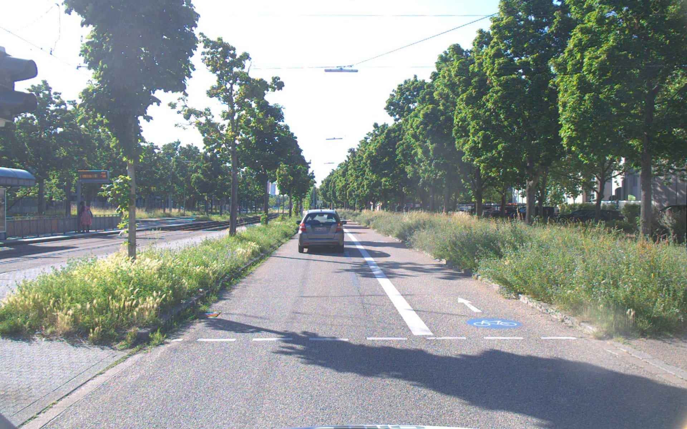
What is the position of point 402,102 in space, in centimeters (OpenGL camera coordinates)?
(599, 1178, -6559)

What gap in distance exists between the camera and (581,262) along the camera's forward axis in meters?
8.58

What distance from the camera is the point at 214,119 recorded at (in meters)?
20.5

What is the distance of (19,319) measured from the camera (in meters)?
7.17

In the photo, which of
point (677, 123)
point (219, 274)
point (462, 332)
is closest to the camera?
point (462, 332)

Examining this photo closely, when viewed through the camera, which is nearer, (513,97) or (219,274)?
(219,274)

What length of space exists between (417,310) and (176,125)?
45.8 ft

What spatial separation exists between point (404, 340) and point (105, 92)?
6.83 meters

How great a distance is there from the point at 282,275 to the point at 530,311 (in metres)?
6.77

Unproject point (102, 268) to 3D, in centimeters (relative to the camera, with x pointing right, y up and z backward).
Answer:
(-403, -90, -943)

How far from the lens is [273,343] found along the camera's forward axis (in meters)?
6.90

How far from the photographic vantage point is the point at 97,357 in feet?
20.6

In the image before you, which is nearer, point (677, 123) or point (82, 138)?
point (677, 123)

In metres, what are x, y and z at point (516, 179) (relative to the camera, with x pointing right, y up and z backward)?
(12.19, 2.19, -42.15)

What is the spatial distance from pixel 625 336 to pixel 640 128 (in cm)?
1646

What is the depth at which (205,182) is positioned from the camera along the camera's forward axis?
69032 millimetres

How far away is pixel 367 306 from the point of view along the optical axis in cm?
935

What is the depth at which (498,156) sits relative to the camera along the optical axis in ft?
100

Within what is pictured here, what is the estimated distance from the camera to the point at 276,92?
67.2 ft

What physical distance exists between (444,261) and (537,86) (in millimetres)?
15172

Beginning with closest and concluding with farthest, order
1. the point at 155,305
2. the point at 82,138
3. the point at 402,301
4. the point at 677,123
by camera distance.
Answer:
the point at 155,305, the point at 402,301, the point at 677,123, the point at 82,138

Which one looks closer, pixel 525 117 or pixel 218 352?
pixel 218 352

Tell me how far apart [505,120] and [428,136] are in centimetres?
1387
